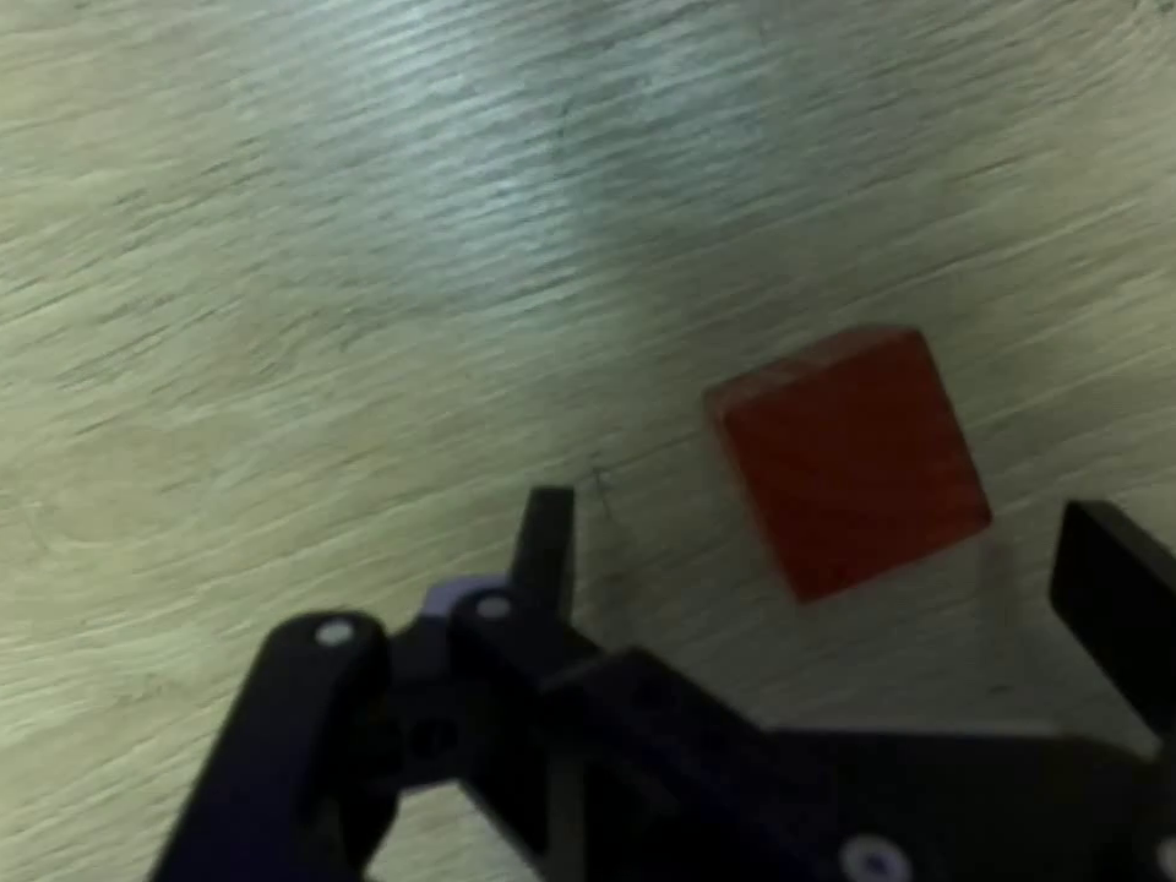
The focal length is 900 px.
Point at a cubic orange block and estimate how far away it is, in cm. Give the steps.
Position in the image: (837, 424)
Edges: (806, 350), (898, 566)
Span in the image = sqrt((898 - 806)^2 + (566 - 350)^2) = 235 px
Actual span: about 4.6 cm
Depth = focal length * actual span / span in the image = 900 * 4.6 / 235 = 17.6 cm
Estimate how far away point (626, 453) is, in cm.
19.6
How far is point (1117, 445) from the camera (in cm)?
19.7
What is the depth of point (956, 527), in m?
0.172
